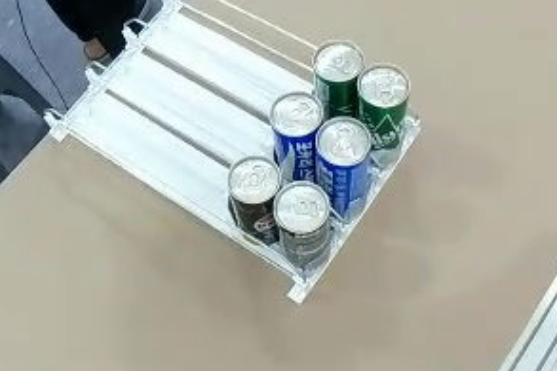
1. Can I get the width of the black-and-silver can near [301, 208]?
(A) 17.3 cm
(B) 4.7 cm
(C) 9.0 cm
(B) 4.7 cm
